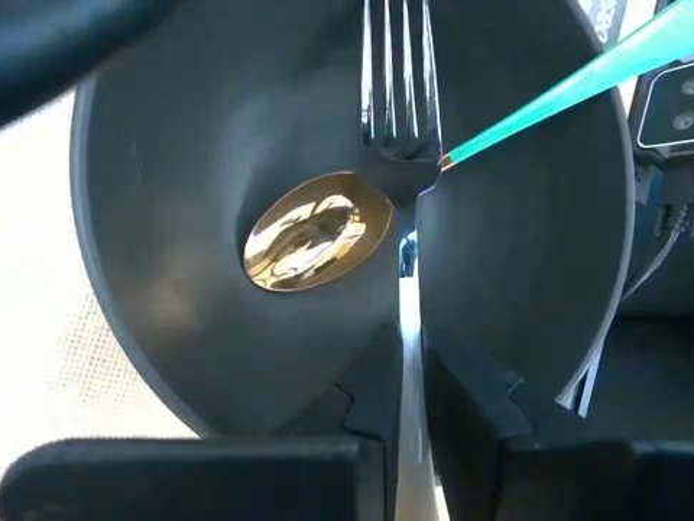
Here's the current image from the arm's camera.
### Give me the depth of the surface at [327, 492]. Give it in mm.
36 mm.

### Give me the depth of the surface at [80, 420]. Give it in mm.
157 mm.

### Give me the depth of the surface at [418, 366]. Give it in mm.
97 mm.

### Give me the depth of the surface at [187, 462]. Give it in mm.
36 mm.

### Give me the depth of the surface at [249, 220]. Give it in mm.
163 mm.

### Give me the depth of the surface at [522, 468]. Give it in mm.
52 mm.

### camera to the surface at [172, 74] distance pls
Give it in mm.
131 mm.

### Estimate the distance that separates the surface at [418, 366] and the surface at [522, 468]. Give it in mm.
45 mm.

